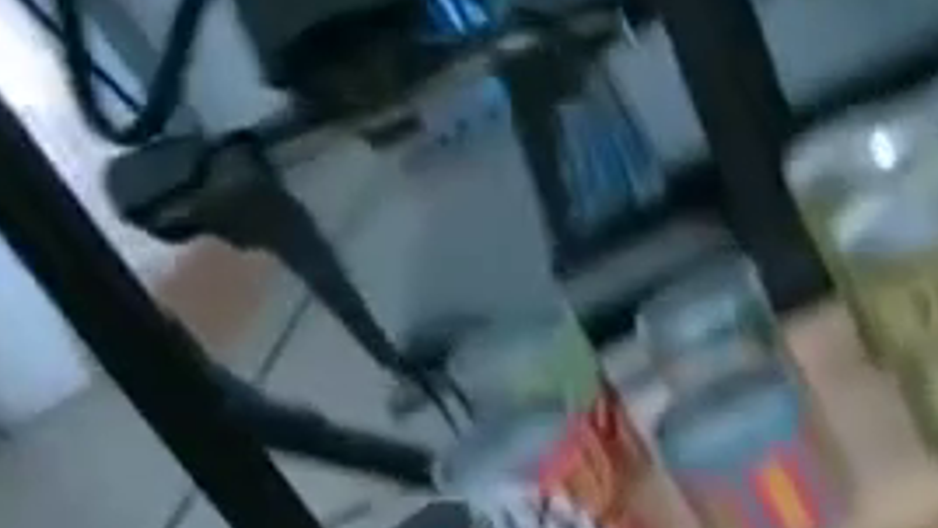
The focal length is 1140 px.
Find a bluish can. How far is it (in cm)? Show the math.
Location: (747, 452)
Edges: (690, 498), (818, 434)
Size in pixels = sqrt((818 - 690)^2 + (498 - 434)^2) = 143 px
Real size: about 5.5 cm
Distance = focal length * real size / size in pixels = 1140 * 5.5 / 143 = 43.8 cm
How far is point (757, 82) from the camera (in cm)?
60.6
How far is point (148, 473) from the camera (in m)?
4.090
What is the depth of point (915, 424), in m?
0.454
